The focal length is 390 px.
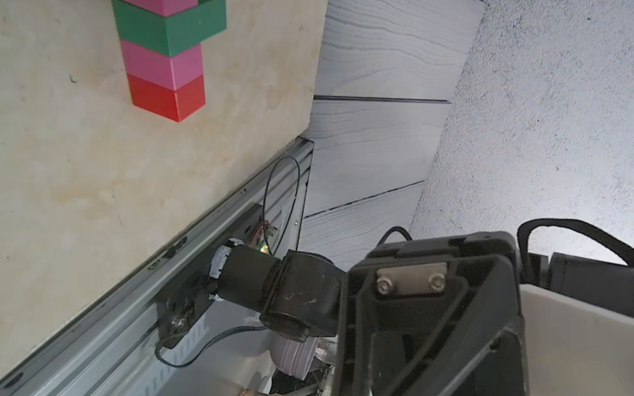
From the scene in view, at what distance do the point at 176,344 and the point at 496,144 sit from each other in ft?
1.869

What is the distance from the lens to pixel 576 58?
57.5cm

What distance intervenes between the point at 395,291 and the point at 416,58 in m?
0.558

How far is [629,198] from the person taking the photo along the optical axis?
1.938ft

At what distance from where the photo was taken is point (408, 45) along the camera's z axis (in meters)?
0.623

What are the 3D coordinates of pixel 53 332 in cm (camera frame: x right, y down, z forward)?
(-16.7, 8.4, 27.1)

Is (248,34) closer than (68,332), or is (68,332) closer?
(68,332)

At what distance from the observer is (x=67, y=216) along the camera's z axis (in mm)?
260

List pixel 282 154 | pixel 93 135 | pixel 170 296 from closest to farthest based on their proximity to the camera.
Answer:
pixel 93 135
pixel 170 296
pixel 282 154

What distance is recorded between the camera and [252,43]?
0.423m

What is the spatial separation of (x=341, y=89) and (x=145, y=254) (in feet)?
1.449

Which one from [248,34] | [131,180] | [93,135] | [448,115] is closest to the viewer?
[93,135]

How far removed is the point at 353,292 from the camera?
146mm

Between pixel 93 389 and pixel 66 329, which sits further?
pixel 93 389

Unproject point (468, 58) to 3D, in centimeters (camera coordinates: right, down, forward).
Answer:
(24.9, -20.6, 63.2)

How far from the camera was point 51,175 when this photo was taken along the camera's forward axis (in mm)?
243

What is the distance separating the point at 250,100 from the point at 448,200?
42.4cm

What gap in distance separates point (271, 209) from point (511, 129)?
0.420 meters

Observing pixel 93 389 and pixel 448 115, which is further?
pixel 448 115

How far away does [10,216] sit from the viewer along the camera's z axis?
0.225 meters

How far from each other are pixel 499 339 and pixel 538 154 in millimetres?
612

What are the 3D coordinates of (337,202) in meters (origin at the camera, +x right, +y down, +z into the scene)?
(0.048, 0.015, 0.808)

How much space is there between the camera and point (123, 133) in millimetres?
287
